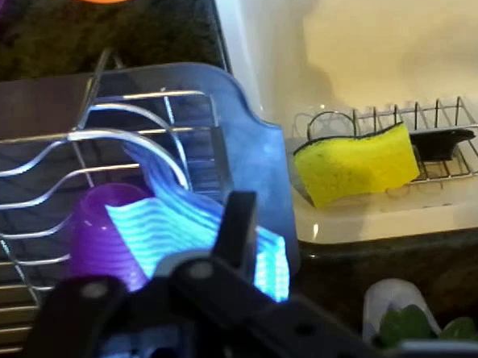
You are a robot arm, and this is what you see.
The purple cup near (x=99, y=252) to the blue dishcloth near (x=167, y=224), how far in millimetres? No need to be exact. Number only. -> 55
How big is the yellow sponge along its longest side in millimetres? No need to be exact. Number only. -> 116
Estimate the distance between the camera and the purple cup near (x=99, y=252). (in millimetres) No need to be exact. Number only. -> 410
